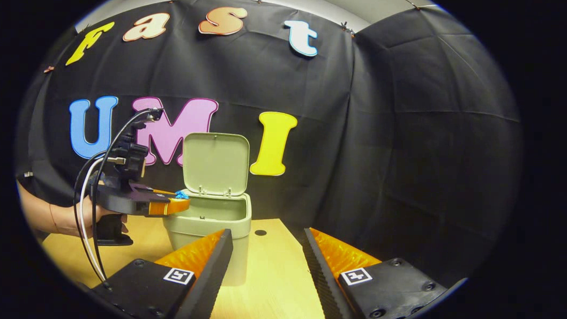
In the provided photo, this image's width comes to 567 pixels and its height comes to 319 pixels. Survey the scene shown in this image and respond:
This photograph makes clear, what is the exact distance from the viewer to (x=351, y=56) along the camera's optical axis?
0.705 meters

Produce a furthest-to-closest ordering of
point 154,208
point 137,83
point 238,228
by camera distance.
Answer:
point 137,83, point 238,228, point 154,208

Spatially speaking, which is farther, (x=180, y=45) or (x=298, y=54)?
(x=298, y=54)

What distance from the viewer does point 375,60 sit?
0.613m

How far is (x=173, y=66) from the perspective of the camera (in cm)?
45.9

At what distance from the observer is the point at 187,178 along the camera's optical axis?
43.5 centimetres

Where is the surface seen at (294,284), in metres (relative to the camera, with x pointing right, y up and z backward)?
(0.042, -0.399, -0.361)

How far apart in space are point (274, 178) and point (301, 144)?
0.201m

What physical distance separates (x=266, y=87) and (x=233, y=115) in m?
0.179

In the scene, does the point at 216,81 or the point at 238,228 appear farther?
the point at 216,81

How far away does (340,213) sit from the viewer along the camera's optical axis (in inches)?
29.66

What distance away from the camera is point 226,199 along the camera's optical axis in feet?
1.529

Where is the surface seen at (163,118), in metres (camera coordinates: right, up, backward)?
(-0.429, 0.170, -0.498)

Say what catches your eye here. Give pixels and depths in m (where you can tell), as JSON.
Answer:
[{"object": "bin", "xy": [215, 216]}, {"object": "paper", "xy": [181, 195]}, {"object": "table", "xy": [273, 282], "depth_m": 0.368}]

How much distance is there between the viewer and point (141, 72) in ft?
1.330

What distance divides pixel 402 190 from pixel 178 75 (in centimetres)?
97.2

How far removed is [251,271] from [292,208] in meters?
0.451

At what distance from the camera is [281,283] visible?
14.29 inches
